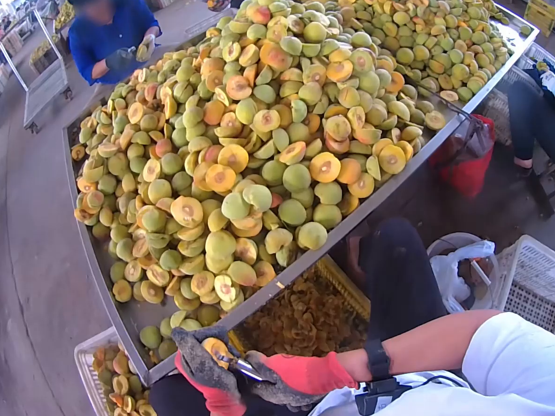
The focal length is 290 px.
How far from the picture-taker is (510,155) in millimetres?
1001

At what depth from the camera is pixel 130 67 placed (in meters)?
1.03

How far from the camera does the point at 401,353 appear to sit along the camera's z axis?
11.90 inches

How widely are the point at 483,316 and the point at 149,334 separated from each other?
2.060 ft

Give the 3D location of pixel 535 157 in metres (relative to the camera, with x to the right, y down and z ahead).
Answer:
(1.214, -0.220, 0.938)

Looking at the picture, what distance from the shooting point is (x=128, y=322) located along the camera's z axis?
583 mm

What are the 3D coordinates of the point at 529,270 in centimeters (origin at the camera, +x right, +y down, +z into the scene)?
(89.1, 24.2, 71.9)

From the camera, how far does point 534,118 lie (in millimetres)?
865

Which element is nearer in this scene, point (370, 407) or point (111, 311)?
point (370, 407)

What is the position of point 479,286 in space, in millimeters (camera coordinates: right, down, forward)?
(592, 244, 681)

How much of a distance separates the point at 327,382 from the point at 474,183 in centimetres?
97.1

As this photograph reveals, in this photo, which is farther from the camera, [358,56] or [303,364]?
[358,56]

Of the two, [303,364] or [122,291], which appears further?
[122,291]

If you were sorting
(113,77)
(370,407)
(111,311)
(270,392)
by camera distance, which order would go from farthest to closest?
(113,77), (111,311), (270,392), (370,407)

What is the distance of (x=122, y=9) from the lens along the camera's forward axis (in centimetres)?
95.7

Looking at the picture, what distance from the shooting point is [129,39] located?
40.01 inches

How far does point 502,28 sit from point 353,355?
5.716 feet

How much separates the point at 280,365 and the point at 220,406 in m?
0.10

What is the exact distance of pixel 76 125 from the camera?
0.93 m

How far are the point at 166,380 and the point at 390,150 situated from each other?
2.250ft

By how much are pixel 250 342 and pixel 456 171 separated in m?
0.89

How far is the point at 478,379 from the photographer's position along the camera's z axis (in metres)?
0.21

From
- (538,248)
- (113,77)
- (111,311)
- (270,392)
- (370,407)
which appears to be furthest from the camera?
(113,77)
